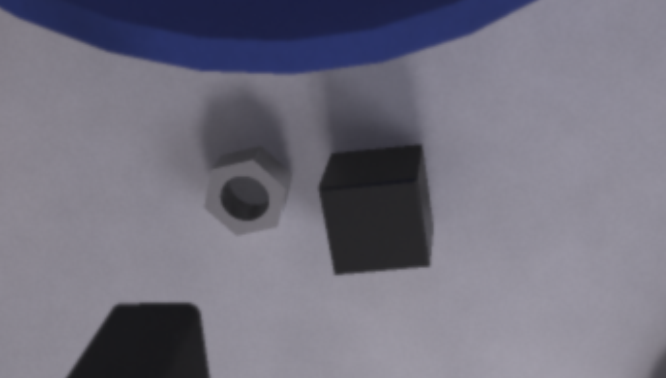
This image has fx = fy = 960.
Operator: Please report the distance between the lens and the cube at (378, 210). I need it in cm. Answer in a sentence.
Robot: The camera is 19 centimetres from the cube at (378, 210).
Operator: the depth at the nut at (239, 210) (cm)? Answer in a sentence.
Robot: It's roughly 22 centimetres from the lens.
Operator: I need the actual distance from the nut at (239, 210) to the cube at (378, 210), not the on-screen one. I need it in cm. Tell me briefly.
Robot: roughly 4 centimetres
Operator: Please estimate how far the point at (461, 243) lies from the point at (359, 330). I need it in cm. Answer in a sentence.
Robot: The distance is about 3 centimetres.
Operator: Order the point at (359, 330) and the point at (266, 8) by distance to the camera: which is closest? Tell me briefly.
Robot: the point at (266, 8)
